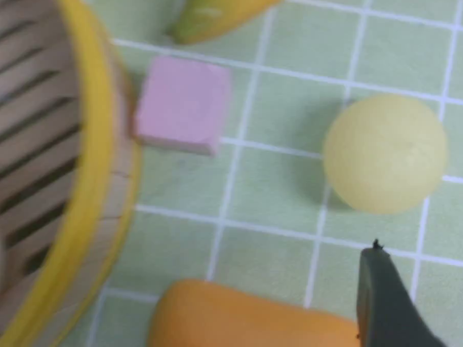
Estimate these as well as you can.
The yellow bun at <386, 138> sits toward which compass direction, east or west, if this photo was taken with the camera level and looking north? East
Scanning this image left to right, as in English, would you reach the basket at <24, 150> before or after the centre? Before
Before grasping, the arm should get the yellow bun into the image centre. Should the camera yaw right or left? Right
